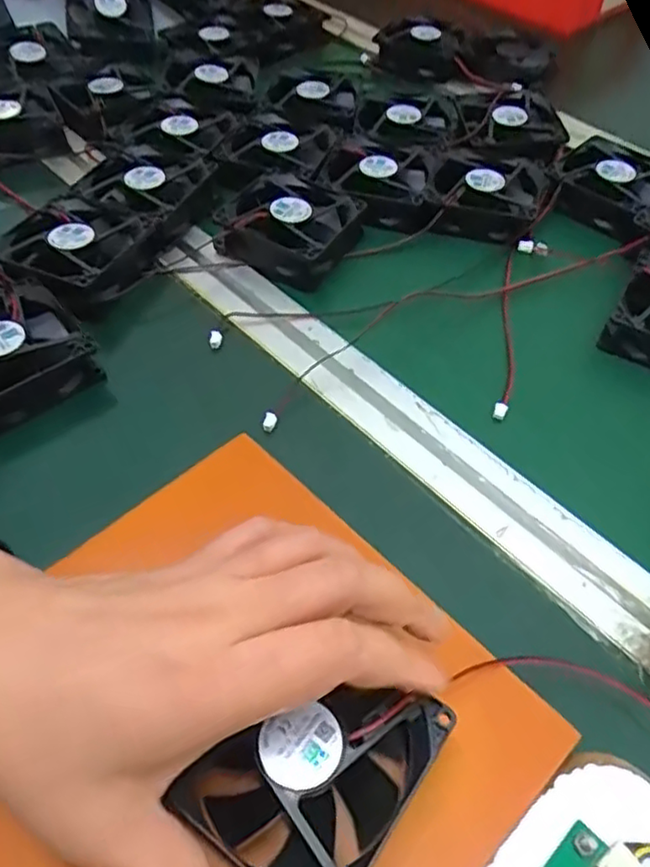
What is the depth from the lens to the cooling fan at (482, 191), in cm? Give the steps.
Edge pixels: (428, 185), (550, 185)
True span across the line of sight ≈ 9.2 cm
Span in the image = 550 − 428 = 122 px
Focal length ≈ 650 px
Depth = focal length × true span / span in the image = 650 × 9.2 / 122 = 49.0 cm
